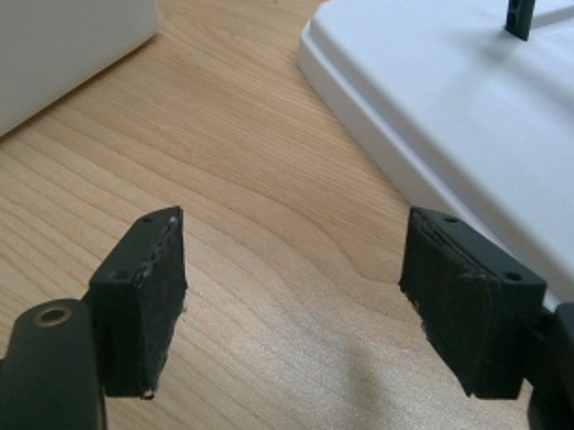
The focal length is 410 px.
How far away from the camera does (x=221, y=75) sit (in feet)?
0.721

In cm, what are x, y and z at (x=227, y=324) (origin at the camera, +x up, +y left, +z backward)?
(-3.7, 2.0, -13.6)

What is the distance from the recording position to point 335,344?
0.439 feet

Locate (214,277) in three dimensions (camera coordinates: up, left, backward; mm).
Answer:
(-23, 27, -146)

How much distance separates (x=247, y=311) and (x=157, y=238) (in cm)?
6.5

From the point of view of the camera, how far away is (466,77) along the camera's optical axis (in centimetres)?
17.8

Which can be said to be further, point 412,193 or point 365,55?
point 365,55

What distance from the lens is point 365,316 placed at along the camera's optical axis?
5.52 inches

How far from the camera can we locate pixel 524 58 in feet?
0.615

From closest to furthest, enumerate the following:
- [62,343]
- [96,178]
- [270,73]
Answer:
[62,343]
[96,178]
[270,73]

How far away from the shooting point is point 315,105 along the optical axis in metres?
0.206

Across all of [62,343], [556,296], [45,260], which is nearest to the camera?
[62,343]

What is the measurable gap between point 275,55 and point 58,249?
0.156 m

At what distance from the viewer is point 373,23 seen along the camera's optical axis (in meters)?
0.203

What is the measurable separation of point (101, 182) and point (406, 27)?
162 mm

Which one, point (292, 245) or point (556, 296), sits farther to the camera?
point (292, 245)

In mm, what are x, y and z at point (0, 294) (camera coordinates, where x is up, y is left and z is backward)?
(-29, 103, -139)

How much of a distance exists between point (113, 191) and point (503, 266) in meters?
0.148

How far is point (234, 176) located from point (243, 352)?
76 mm

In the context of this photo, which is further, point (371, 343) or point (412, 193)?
point (412, 193)

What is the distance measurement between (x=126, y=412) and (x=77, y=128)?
5.35 inches

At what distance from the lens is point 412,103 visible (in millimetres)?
167

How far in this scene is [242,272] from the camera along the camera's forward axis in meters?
0.148
